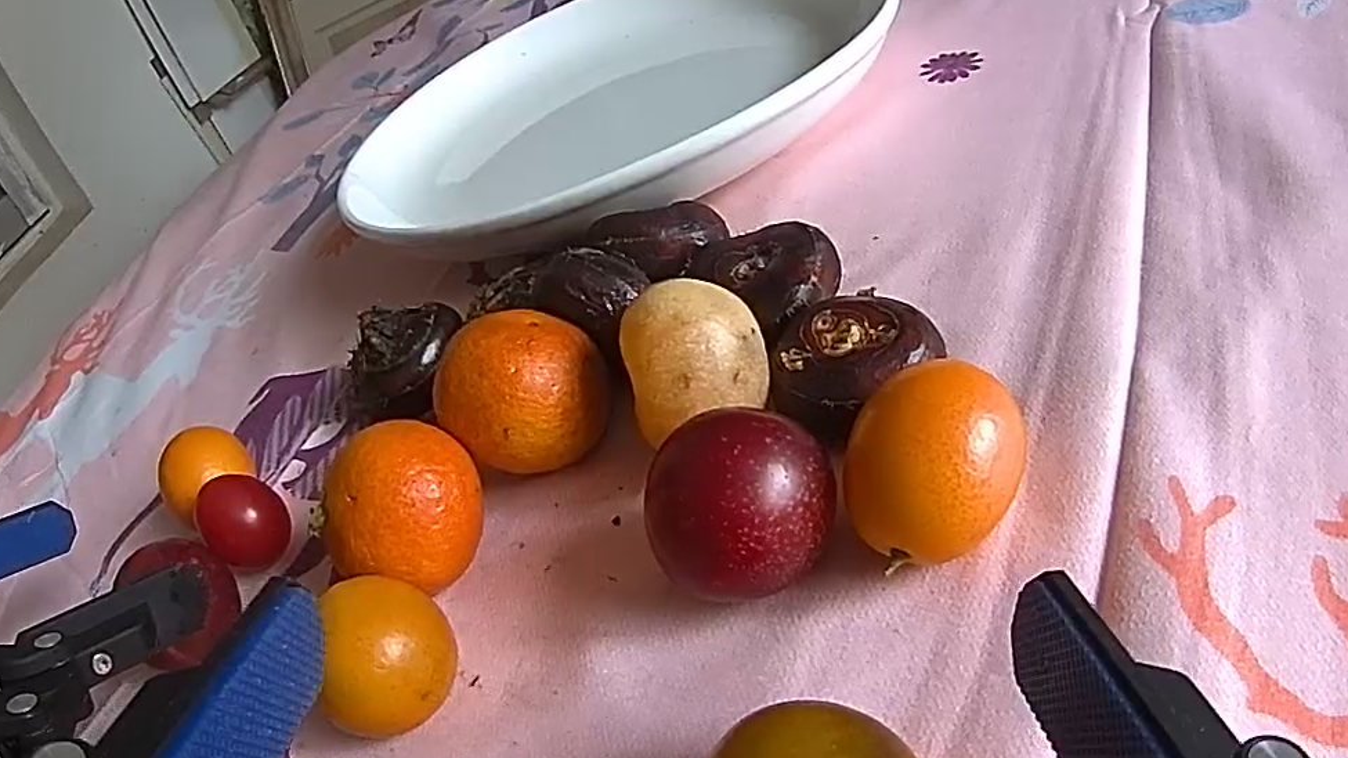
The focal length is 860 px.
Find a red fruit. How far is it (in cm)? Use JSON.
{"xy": [738, 495], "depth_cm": 15.6}
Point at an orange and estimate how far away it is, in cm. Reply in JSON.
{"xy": [401, 501], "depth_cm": 18.7}
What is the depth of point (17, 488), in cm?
34.9
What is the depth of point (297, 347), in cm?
34.2
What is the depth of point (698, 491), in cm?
15.9
